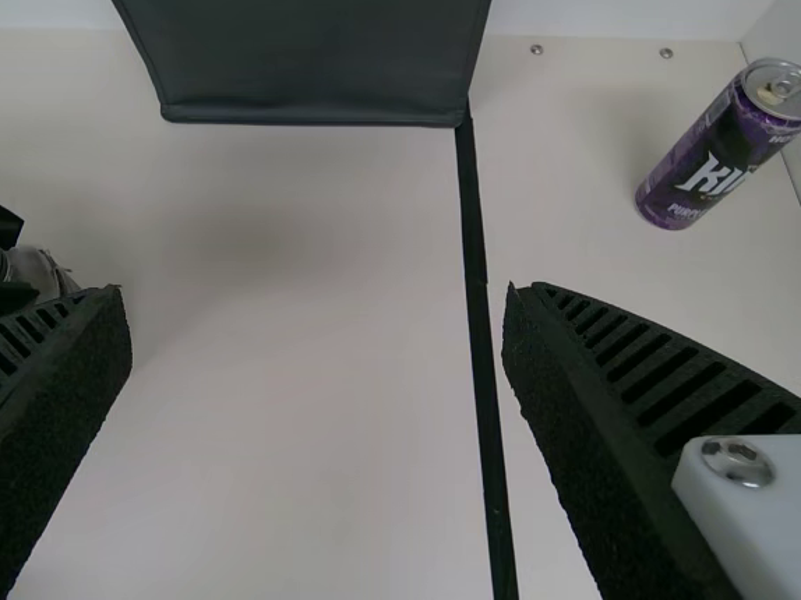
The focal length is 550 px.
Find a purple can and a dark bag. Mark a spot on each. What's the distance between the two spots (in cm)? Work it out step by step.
Purple can: at (752, 119), depth ~ 36.8 cm
Dark bag: at (260, 27), depth ~ 43.7 cm
Difference in the image plane ~ 35.8 cm
Depth difference = 43.7 - 36.8 = 6.9 cm
Total distance = sqrt(difference in the image plane**2 + depth difference**2) = sqrt(35.8**2 + 6.9**2) = 36.5 cm
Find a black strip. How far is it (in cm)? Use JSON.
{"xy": [501, 551], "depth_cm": 38.2}
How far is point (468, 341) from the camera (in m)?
0.447
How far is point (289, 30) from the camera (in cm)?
44.0
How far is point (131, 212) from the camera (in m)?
0.493
